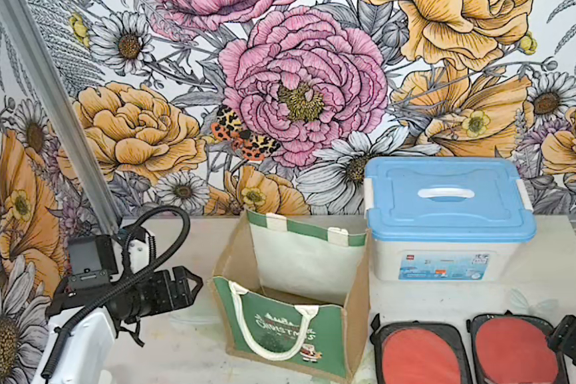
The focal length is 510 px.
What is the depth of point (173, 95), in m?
1.037
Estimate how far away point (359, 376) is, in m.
0.966
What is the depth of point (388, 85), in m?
1.023
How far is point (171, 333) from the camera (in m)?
1.033
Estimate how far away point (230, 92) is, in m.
1.036
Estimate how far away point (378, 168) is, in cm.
110.4
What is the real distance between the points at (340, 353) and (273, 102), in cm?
53.8
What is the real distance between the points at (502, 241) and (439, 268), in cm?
13.9
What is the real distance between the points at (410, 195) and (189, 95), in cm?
49.5
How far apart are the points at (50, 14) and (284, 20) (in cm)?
41.5
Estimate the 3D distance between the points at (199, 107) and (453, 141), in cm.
55.4
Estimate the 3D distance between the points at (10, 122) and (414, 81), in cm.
75.2
